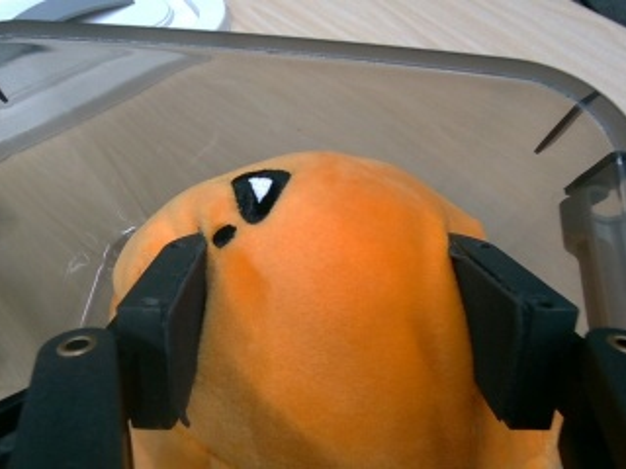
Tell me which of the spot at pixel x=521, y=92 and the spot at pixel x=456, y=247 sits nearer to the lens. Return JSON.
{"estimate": "spot at pixel x=456, y=247"}
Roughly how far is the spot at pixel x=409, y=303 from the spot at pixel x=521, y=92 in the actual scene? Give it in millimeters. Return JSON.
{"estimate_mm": 90}
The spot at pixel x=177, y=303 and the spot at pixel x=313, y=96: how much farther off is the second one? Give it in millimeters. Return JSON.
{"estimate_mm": 88}
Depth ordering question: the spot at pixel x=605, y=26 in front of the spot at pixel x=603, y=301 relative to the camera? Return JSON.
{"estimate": false}
